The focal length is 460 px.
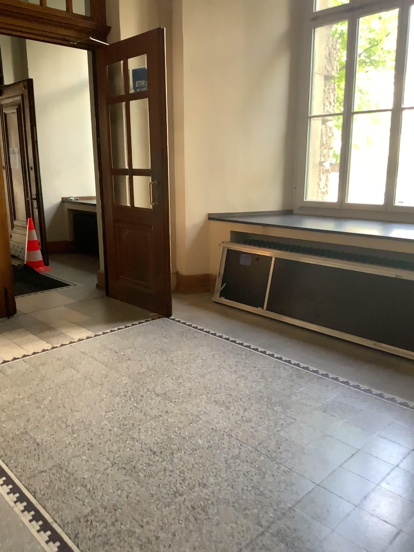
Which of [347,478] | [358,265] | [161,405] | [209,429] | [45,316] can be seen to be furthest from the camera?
[45,316]

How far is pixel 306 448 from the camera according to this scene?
2434mm

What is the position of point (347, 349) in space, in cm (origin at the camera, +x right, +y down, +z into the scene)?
(116, 65, 376)

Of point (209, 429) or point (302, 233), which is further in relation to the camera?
point (302, 233)

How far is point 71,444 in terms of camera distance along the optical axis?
8.07 ft

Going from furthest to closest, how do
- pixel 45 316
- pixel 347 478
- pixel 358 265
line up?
1. pixel 45 316
2. pixel 358 265
3. pixel 347 478

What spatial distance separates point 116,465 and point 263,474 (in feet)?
2.38

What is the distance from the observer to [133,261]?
4805 millimetres

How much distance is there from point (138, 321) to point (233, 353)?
1.15 m

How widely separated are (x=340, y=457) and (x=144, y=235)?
2921mm

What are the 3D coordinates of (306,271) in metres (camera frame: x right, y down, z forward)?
(0.95, 0.02, 4.33)

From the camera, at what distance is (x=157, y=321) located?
14.5 ft

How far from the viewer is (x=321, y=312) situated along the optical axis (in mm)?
4207

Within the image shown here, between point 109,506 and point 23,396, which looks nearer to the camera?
point 109,506

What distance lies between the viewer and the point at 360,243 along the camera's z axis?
407 centimetres

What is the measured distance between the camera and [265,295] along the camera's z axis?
465 centimetres

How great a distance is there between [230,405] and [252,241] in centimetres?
234

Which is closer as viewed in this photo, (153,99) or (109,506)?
(109,506)

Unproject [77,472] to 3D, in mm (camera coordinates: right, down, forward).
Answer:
(-627, 987, 2234)

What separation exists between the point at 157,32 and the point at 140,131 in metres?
0.90

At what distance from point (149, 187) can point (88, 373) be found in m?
1.96

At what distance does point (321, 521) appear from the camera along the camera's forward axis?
194cm

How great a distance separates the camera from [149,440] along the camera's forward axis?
2.51 metres
